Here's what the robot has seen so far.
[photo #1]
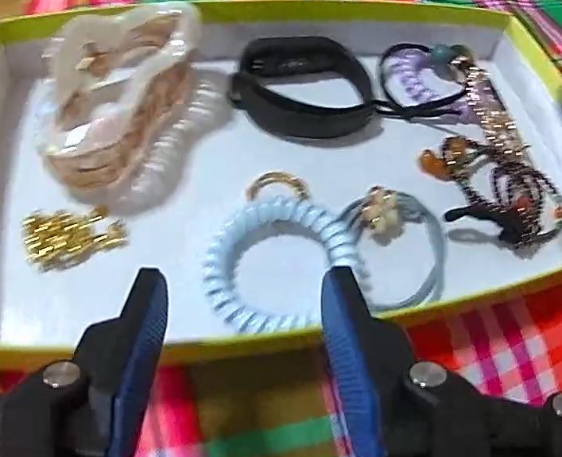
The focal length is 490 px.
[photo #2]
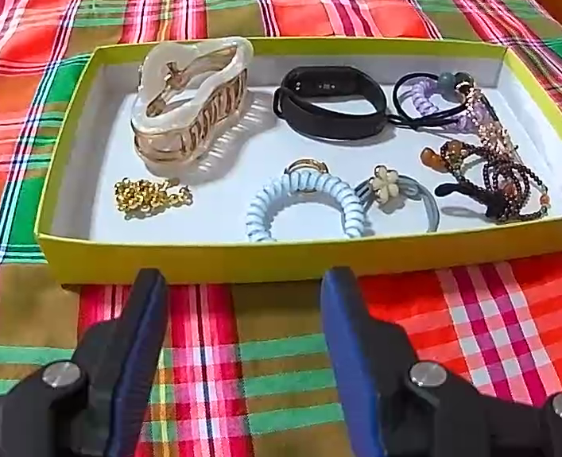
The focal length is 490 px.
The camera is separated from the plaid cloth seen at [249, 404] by 18.2 cm.
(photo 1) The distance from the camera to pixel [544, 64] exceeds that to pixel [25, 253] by 6.3 cm.
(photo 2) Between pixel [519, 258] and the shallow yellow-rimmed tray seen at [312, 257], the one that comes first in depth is the shallow yellow-rimmed tray seen at [312, 257].
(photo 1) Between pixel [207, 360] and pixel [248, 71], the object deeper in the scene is pixel [248, 71].
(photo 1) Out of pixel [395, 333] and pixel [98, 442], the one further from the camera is pixel [395, 333].
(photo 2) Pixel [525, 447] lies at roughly 7.2 cm from the camera.
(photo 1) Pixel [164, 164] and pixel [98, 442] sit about 13.7 cm from each other.
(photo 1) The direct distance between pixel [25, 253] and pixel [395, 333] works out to 13.3 cm.
